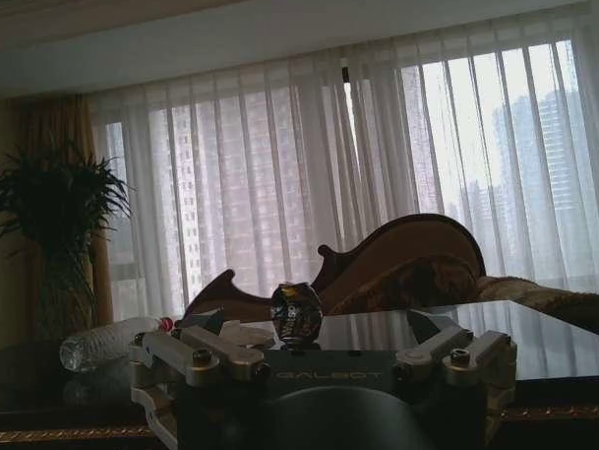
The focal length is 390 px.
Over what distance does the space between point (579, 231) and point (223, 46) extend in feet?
8.306

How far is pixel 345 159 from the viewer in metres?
2.691

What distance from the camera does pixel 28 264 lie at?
2.804 m

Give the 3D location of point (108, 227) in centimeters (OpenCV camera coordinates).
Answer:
(-132.6, 2.0, 265.5)

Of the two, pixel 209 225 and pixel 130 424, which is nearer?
pixel 130 424

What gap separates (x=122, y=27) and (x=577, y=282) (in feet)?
10.083

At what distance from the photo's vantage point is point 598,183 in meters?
2.473

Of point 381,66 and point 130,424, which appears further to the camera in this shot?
point 381,66

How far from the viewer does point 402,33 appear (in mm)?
2472

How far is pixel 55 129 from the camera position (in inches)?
111.55

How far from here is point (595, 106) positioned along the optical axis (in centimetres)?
250.6

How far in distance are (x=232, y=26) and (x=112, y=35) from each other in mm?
650

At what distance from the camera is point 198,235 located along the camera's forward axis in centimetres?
279.3

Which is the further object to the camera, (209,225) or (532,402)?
(209,225)

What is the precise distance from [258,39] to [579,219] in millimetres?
2320

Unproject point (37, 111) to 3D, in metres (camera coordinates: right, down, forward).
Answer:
(-1.962, -0.850, 2.856)

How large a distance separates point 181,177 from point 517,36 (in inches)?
99.82

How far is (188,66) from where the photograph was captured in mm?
2582

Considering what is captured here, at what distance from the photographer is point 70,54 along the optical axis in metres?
2.221

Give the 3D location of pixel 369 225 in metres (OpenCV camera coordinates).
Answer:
(0.476, 0.006, 2.638)

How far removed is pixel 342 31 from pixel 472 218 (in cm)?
146.1
